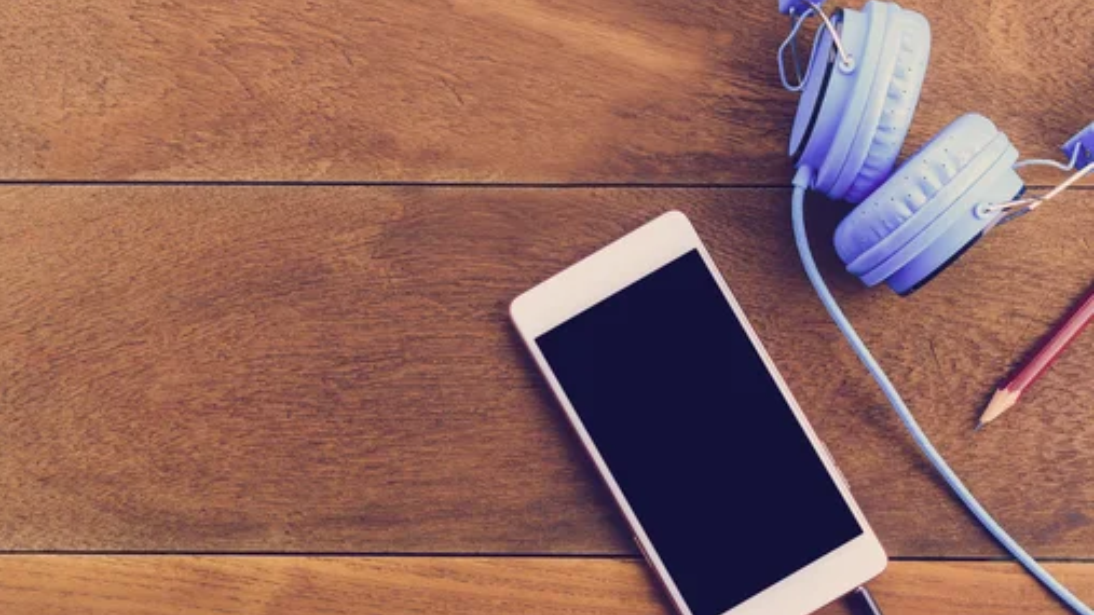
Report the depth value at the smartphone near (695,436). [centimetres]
About 53.5cm.

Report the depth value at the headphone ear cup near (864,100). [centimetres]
About 48.5cm.

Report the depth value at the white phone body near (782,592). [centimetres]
About 52.9cm.

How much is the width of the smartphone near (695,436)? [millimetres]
72mm, roughly.

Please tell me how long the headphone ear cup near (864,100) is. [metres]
0.066m.

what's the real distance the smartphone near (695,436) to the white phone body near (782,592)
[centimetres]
It comes to 6.2cm.

